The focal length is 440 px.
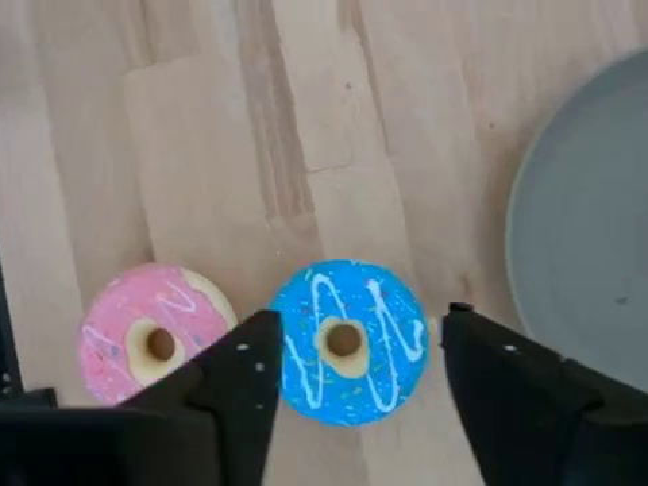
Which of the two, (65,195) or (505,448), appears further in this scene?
(65,195)

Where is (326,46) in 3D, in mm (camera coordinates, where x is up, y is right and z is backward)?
(107, 1, -237)

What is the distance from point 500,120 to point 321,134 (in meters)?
0.09

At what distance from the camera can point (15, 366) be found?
9.65 inches

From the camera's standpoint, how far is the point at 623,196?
0.21 m

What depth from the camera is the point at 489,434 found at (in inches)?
3.25

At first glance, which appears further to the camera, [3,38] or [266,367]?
[3,38]

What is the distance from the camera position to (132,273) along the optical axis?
0.715 ft

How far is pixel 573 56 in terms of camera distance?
226 millimetres

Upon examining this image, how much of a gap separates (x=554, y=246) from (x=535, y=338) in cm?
4.5

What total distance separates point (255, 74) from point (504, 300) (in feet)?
0.59

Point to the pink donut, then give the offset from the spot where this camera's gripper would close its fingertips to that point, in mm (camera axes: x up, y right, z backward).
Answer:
(154, 342), offset (-32, -97, -115)

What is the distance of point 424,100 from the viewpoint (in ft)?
0.76

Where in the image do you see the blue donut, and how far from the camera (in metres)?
(350,343), 0.217 metres

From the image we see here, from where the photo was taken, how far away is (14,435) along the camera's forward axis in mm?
35

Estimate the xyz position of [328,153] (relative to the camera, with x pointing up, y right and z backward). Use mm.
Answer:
(48, 2, -236)

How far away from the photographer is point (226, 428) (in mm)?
62

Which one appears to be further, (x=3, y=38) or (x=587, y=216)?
(x=3, y=38)
